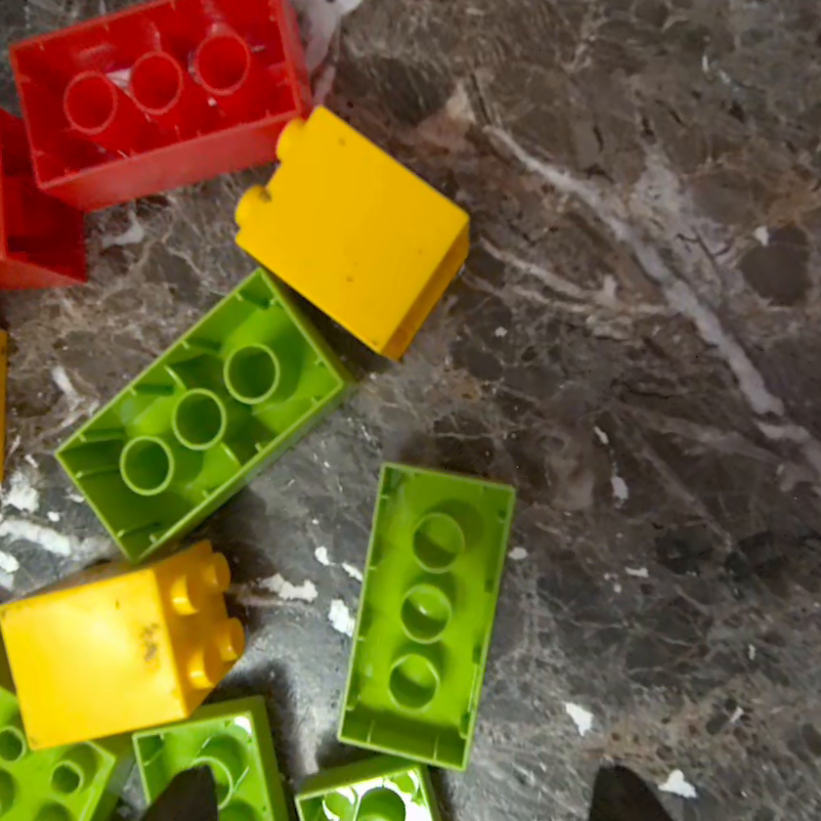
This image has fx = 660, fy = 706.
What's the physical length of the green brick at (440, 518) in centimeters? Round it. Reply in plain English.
That's around 6 centimetres.
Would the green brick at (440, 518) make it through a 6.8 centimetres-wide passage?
Yes
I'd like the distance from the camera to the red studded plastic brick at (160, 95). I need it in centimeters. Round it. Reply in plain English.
It's roughly 15 centimetres from the lens.
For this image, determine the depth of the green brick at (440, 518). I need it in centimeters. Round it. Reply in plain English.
Close to 16 centimetres.
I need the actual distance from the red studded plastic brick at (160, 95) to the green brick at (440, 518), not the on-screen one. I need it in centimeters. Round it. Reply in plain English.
Somewhere around 11 centimetres.
